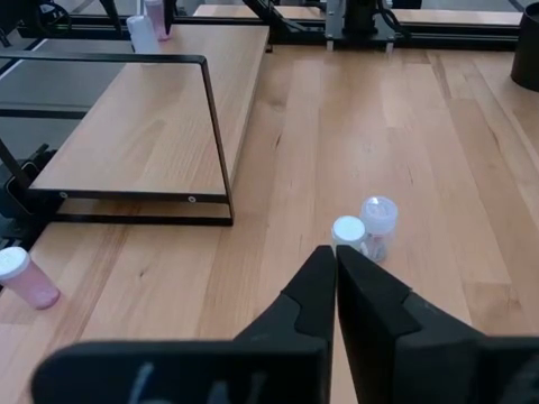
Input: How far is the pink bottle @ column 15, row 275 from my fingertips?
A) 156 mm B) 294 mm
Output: B) 294 mm
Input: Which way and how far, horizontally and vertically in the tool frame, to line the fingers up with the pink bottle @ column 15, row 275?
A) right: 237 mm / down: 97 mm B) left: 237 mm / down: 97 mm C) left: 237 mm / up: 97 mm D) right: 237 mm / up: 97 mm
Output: B) left: 237 mm / down: 97 mm
